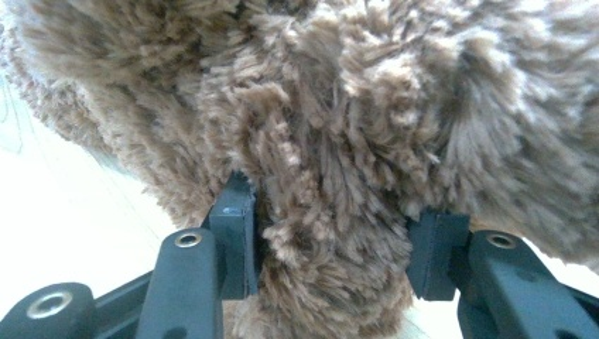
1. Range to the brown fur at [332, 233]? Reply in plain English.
Along the camera's viewing axis, the brown fur at [332, 233] is 3.1 in out.
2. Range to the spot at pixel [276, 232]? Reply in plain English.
Along the camera's viewing axis, the spot at pixel [276, 232] is 3.1 in out.
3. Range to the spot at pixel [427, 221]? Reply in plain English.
Along the camera's viewing axis, the spot at pixel [427, 221] is 2.9 in out.
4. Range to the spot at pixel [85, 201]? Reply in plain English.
Along the camera's viewing axis, the spot at pixel [85, 201] is 6.7 in out.
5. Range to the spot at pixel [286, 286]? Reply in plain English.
Along the camera's viewing axis, the spot at pixel [286, 286] is 3.4 in out.
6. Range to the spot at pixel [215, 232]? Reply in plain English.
Along the camera's viewing axis, the spot at pixel [215, 232] is 2.9 in out.
